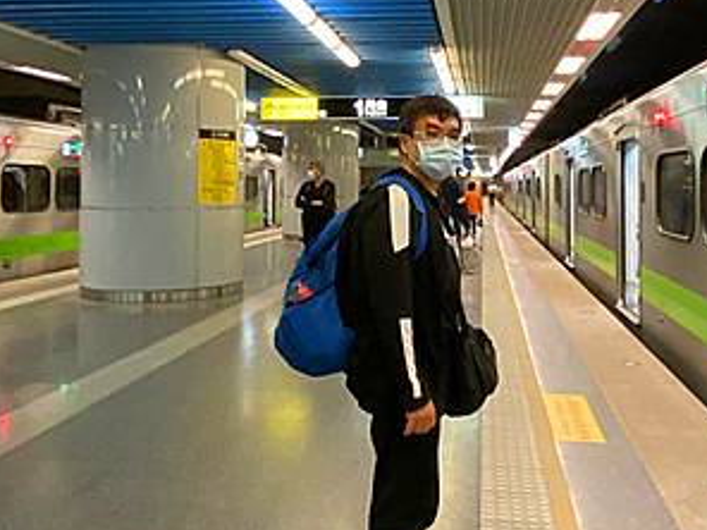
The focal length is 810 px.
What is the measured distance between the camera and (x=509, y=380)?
5.49 metres

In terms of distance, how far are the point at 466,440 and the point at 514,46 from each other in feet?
20.0

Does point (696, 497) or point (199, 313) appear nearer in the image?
point (696, 497)

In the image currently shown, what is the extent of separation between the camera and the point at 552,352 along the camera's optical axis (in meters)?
6.49

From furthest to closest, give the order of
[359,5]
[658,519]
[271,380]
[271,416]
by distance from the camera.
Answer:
[359,5] > [271,380] > [271,416] > [658,519]

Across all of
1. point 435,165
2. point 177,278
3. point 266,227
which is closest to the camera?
point 435,165

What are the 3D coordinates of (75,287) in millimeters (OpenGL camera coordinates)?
(-3488, -253, -10451)

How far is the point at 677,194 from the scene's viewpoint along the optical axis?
5936mm

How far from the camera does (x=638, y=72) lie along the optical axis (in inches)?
636

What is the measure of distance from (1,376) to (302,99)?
340 inches

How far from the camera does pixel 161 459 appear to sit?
13.4 ft

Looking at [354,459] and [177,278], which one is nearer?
[354,459]

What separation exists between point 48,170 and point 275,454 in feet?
28.6

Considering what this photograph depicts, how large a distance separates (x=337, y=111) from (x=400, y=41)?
5.66 metres

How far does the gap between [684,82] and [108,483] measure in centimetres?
449

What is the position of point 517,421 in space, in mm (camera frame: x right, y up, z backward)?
(907, -849, -4556)

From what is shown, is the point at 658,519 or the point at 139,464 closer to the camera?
the point at 658,519

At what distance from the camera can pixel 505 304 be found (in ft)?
28.9

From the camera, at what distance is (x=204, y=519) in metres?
3.36

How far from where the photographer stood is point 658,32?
37.7 ft

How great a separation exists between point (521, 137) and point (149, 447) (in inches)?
1000

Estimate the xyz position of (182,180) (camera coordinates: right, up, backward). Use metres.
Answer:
(-1.94, 0.99, -9.27)

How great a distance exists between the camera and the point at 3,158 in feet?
34.2
